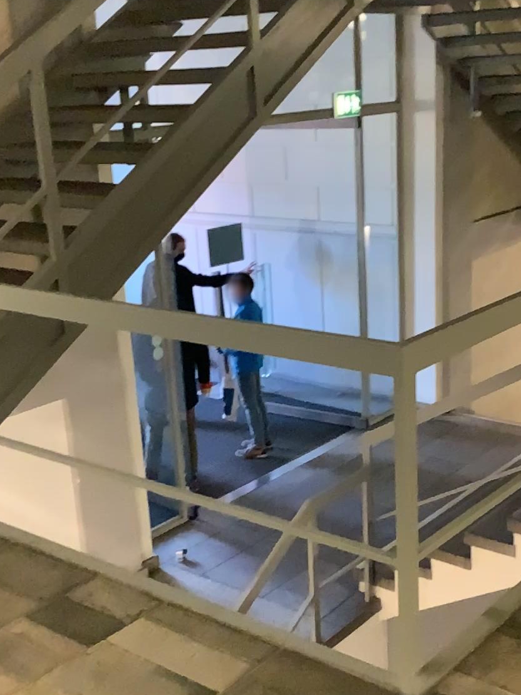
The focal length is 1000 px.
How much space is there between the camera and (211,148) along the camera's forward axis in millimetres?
4756

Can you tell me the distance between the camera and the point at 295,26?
4771 millimetres

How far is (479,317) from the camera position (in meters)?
2.62

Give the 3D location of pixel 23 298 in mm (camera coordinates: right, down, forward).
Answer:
(-717, -146, 3065)

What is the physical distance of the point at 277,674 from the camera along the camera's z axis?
8.48ft

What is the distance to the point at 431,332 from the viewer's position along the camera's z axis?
2.47m

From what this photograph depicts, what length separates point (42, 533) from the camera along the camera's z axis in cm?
349

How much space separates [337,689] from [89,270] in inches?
86.7

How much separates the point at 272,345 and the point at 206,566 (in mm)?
962

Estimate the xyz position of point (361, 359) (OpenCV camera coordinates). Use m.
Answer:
(0.24, 0.03, 2.40)

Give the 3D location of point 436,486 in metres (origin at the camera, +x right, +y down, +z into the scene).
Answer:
(0.49, 0.39, 2.74)

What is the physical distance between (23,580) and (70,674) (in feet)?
1.94

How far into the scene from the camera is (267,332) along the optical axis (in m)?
2.61

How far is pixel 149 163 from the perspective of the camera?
4.48 meters

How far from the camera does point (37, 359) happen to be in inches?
163
